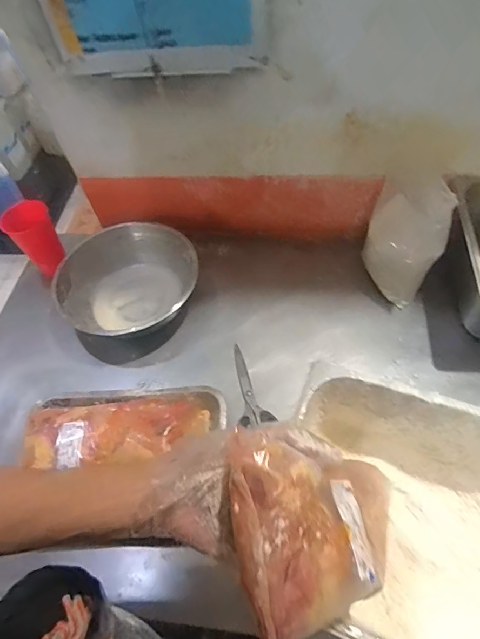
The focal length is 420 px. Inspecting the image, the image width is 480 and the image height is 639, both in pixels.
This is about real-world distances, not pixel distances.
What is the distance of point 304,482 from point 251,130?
555mm

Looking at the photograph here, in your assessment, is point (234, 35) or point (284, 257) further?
point (284, 257)

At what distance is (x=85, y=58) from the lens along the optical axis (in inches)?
23.88

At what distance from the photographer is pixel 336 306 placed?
30.34 inches

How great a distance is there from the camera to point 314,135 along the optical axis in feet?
2.215

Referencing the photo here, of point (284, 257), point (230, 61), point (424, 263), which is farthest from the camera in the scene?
point (284, 257)

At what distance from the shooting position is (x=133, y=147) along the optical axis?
92.5cm

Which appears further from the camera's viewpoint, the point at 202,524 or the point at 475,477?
the point at 475,477

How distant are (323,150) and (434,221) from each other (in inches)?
8.53

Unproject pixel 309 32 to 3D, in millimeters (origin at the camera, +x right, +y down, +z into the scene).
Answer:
(92, -381, 555)

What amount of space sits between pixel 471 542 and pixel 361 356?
0.959ft

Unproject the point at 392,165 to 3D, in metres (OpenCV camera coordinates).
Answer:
(0.258, -0.261, 0.710)

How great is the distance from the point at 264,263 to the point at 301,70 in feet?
1.234

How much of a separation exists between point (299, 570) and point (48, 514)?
198mm

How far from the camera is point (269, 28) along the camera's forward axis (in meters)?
0.550

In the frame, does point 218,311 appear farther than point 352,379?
Yes

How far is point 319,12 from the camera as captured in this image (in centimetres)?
54.1

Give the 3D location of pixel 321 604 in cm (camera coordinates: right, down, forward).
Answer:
(5.3, 18.7, 27.5)

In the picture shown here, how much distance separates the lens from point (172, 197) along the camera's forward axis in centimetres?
80.5

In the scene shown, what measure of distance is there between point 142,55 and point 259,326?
448mm

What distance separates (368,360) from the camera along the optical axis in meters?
0.696

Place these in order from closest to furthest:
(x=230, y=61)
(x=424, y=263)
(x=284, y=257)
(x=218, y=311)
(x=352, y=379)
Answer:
(x=352, y=379) → (x=230, y=61) → (x=424, y=263) → (x=218, y=311) → (x=284, y=257)

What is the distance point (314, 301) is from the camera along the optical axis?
0.779 metres
